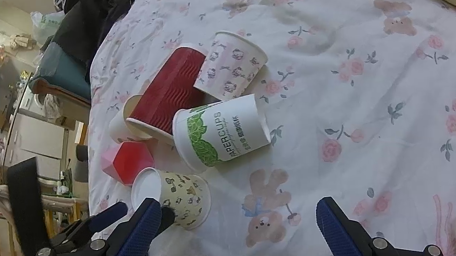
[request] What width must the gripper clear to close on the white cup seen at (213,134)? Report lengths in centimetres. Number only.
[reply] 5.7
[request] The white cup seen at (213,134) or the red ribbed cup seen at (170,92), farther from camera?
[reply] red ribbed cup
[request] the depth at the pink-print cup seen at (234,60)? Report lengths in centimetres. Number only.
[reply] 21.4
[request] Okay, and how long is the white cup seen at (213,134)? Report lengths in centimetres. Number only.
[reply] 8.8
